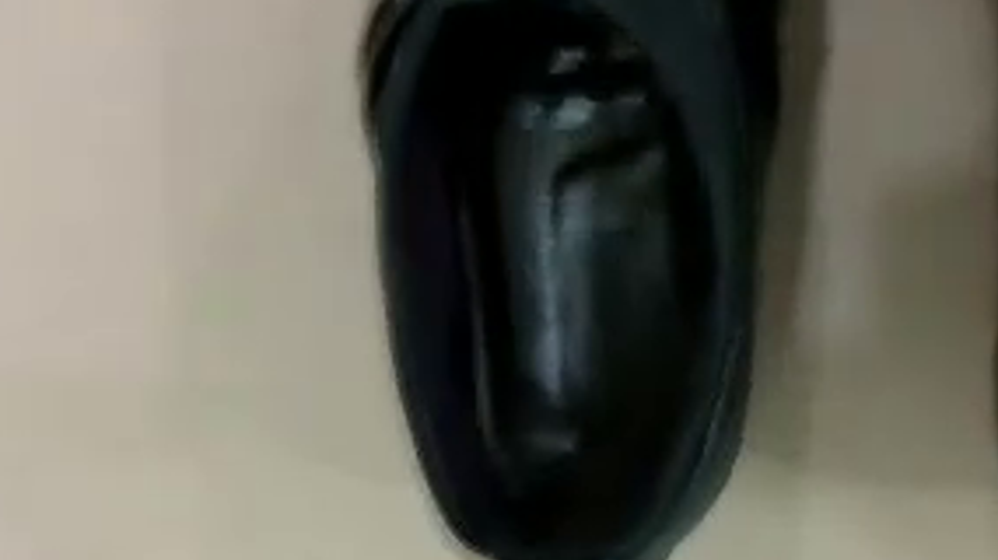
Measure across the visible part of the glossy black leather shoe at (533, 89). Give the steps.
Real size ≈ 7.5 cm
Edges: (367, 79), (776, 106)
Size in pixels = √((776 − 367)² + (106 − 79)²) = 410 px
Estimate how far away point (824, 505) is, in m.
0.319
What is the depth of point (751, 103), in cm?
22.0
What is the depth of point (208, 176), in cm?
31.7
